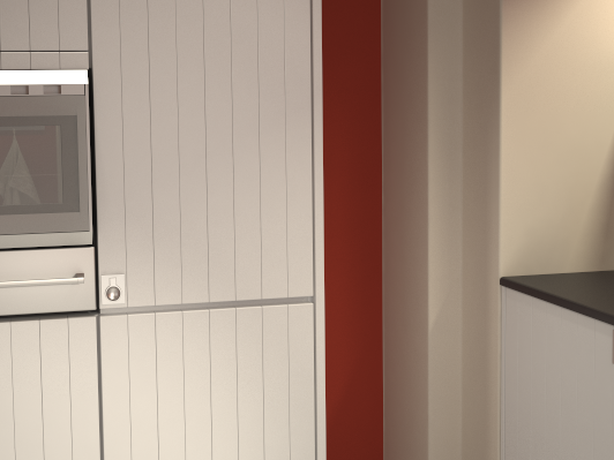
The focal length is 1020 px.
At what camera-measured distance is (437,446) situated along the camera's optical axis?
3473mm

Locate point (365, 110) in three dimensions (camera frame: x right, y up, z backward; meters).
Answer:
(0.21, 0.44, -3.72)

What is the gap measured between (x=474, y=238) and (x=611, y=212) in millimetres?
424

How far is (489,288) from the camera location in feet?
10.6

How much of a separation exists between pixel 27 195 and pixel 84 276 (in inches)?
10.8

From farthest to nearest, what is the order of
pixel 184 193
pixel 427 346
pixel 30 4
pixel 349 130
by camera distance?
pixel 349 130 > pixel 427 346 > pixel 184 193 > pixel 30 4

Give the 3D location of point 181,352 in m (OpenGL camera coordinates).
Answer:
(-0.35, -0.34, -2.88)

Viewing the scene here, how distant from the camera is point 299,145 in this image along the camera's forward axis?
2.90 metres

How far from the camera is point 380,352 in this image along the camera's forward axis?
3845 millimetres

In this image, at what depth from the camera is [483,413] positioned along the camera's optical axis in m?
3.32

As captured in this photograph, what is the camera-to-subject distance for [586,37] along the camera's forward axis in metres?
3.16

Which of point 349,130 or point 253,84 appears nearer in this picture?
point 253,84

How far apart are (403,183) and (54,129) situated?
134cm

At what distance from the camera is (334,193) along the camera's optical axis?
372cm

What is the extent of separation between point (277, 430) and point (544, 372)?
30.6 inches

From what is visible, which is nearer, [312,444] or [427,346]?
[312,444]

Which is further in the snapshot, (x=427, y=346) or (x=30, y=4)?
(x=427, y=346)

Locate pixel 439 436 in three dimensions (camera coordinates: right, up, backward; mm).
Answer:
(439, -688, -3469)

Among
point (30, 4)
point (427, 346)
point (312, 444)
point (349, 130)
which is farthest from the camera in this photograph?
point (349, 130)

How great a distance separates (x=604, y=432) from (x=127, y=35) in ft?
5.32

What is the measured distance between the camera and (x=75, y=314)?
2.85 meters

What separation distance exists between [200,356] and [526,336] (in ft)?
3.12

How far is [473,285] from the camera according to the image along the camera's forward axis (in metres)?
3.34
